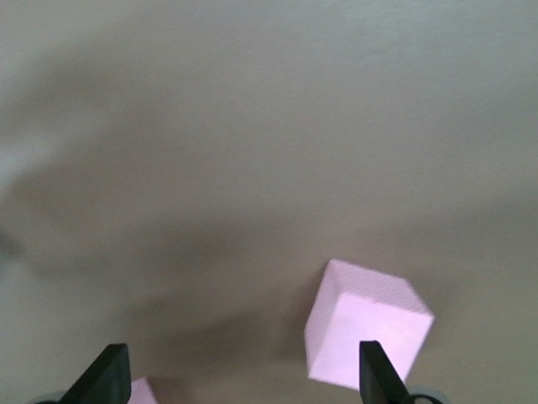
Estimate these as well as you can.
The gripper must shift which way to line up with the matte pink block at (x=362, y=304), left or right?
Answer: Right
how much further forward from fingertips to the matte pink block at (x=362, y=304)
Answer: 7.5 cm
